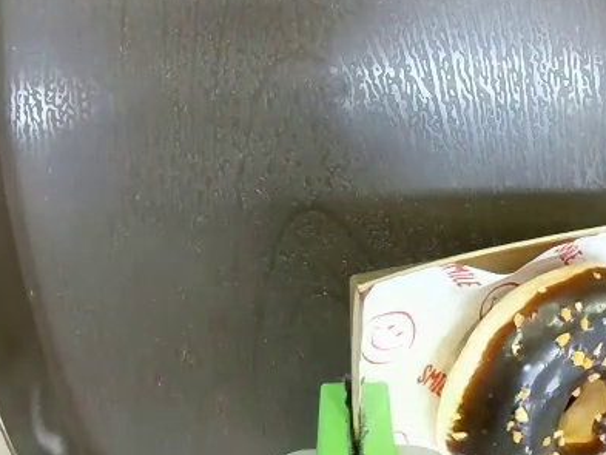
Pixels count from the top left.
Guess how far the chocolate-brown donut at (569, 383) is from the lens. Use inches. Tell me briefly.
=> Somewhere near 5.8 in.
distance the chocolate-brown donut at (569, 383) and the point at (551, 266)
Use inches. Tell me briefly.
=> approx 1.4 in
What's the camera depth reading for the point at (51, 298) (inches)? Answer in a sentence.
=> The point at (51, 298) sits about 8.1 in away.
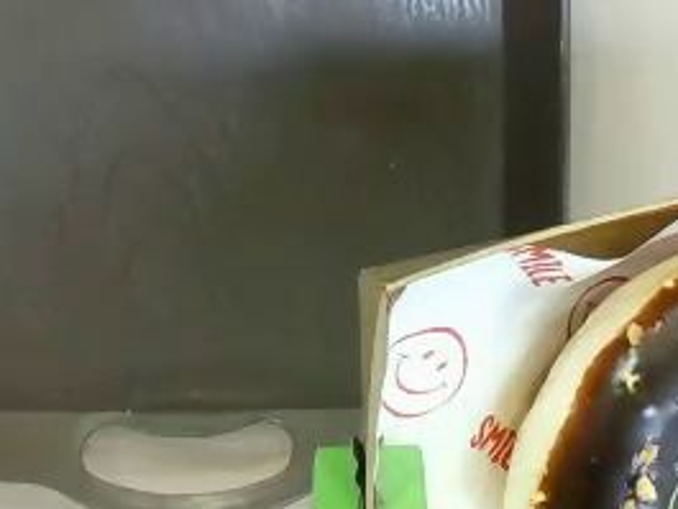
Guess how far the point at (216, 254) is from the lens. Use inches. Tell me briefly.
=> Somewhere near 13.4 in.
distance the point at (216, 254) and the point at (551, 502)
Use inches. Tell me briefly.
=> approx 8.2 in
What's the camera depth reading for the point at (551, 502) (inches)? Answer in a sentence.
=> The point at (551, 502) sits about 6.1 in away.
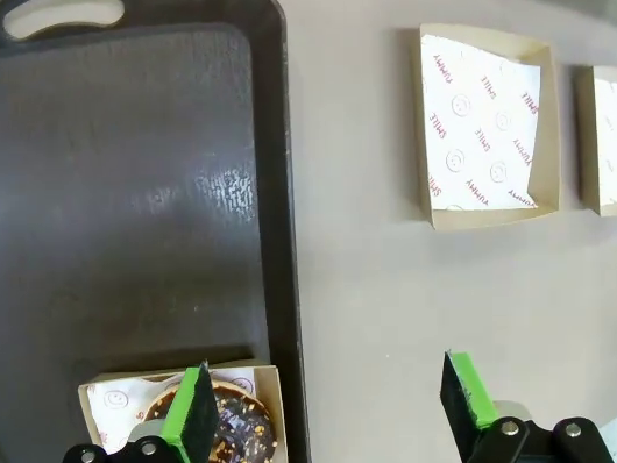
Guess how far the point at (597, 165) is from the lens. Use inches. Tell me briefly.
=> Somewhere near 12.7 in.
distance the chocolate donut at (238, 433) and the point at (324, 241)
Use inches. Tell me briefly.
=> approx 5.7 in
What's the camera depth reading for the point at (232, 241) (inches)? Answer in a sentence.
=> The point at (232, 241) sits about 10.7 in away.
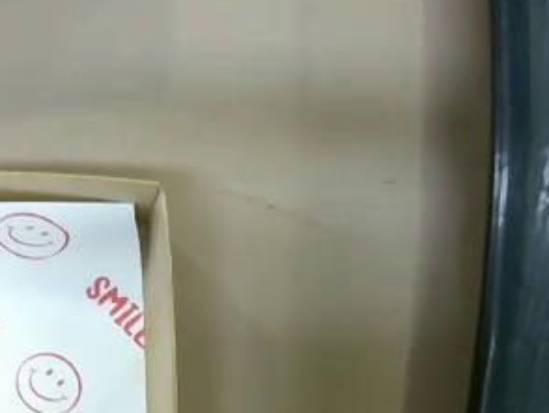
Guess how far the point at (148, 86) is from the lens. Use inches. Tell me briefly.
=> Somewhere near 6.4 in.
distance the point at (148, 86) and the point at (225, 96)
Use inches. Tell me briefly.
=> approx 0.7 in
What's the camera depth reading for the point at (353, 367) (inches)? Answer in a sentence.
=> The point at (353, 367) sits about 6.6 in away.
